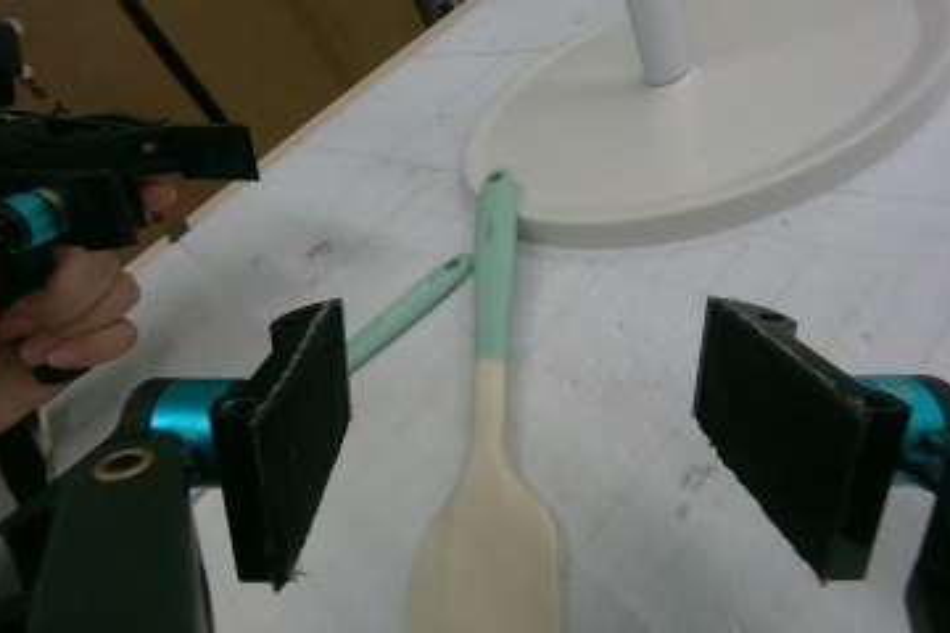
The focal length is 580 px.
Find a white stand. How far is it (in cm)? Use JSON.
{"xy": [647, 164], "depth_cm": 22.4}
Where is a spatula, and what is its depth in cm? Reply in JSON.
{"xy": [486, 563], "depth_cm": 15.1}
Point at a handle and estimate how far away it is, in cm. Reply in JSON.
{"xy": [497, 214], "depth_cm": 23.5}
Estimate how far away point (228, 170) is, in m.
0.246
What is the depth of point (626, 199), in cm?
21.4
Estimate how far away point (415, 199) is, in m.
0.313
